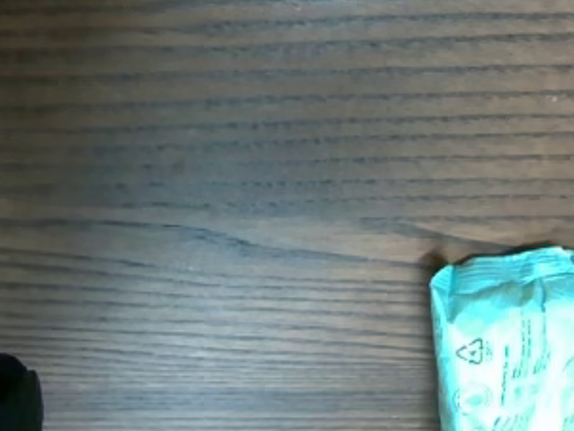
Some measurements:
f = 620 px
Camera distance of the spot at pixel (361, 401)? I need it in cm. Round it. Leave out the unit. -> 24
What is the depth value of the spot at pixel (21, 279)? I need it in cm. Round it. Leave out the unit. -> 20
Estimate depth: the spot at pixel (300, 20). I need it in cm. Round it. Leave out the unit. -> 16
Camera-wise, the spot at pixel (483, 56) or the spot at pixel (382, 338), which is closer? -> spot at pixel (483, 56)
